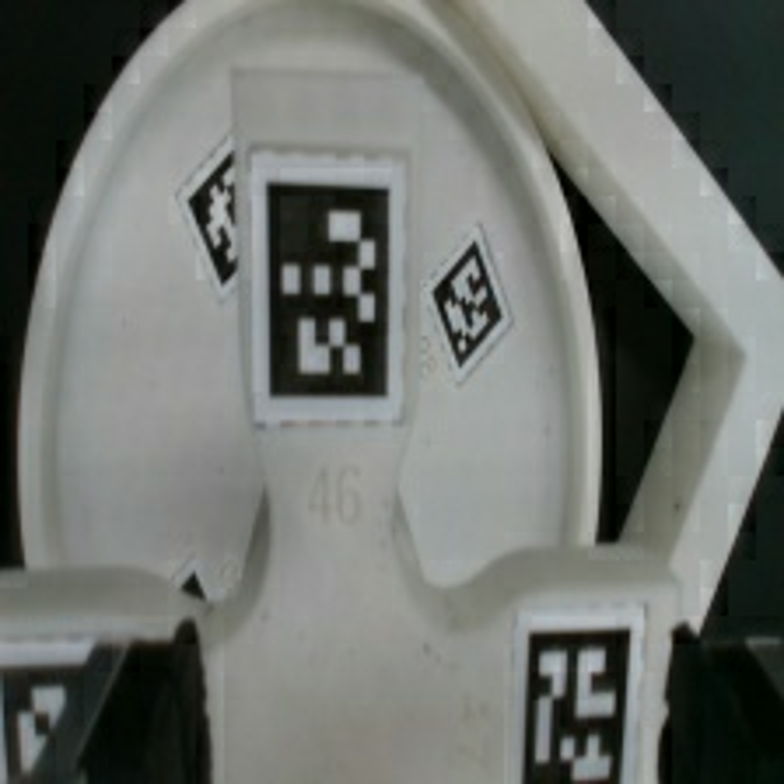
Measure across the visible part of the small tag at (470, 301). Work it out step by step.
Physical size ≈ 2.6 cm
Edges: (434, 314), (501, 292)
Size in pixels = sqrt((501 - 434)^2 + (314 - 292)^2) = 71 px
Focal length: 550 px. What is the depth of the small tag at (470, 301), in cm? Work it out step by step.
Distance from the camera = focal length * physical size / size in pixels = 550 * 2.6 / 71 = 20.1 cm
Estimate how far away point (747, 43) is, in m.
0.222
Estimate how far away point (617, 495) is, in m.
0.230
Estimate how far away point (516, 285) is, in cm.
21.2
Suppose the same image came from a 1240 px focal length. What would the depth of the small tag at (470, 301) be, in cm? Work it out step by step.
Distance from the camera = focal length * physical size / size in pixels = 1240 * 2.6 / 71 = 45.4 cm
